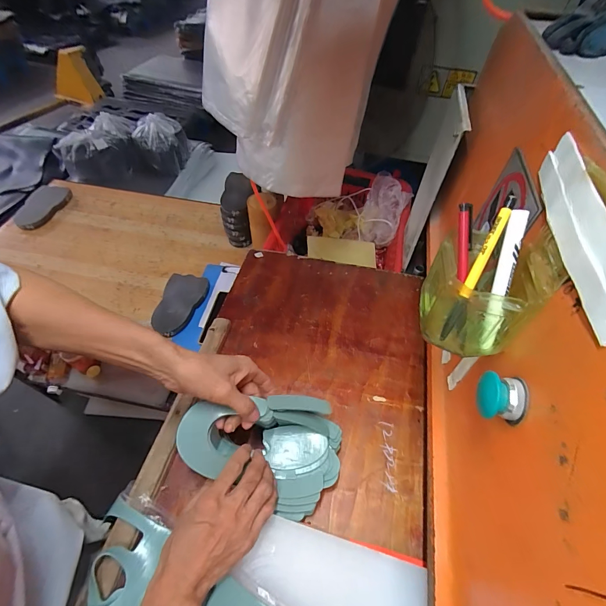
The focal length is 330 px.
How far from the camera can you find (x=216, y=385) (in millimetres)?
374

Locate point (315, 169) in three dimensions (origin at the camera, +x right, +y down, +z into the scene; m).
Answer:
(0.019, -0.203, 0.505)

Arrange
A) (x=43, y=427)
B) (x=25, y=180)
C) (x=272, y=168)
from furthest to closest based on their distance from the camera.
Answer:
(x=25, y=180)
(x=43, y=427)
(x=272, y=168)

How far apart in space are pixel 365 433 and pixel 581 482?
0.34 metres

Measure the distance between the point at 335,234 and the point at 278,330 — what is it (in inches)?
19.42

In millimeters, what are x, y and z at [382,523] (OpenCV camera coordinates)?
(108, 299, 449)

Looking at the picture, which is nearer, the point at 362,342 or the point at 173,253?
the point at 362,342

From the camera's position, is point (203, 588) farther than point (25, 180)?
No

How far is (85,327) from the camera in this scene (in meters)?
0.37

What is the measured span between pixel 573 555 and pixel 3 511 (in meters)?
0.43

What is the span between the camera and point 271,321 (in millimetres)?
632

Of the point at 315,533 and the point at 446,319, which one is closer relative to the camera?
the point at 446,319

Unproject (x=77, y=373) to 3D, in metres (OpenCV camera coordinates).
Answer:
(-0.858, 0.268, 1.260)

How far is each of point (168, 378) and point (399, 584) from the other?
0.35 m

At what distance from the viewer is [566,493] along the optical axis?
0.20 metres

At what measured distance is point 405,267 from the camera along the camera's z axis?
765 millimetres

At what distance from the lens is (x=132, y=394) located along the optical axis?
1266 mm

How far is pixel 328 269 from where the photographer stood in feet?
2.37

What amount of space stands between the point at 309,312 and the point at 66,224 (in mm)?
935

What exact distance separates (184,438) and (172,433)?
0.386 ft

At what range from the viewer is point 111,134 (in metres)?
1.71

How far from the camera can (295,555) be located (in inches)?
15.22

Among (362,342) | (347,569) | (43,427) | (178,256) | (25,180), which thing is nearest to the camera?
(347,569)
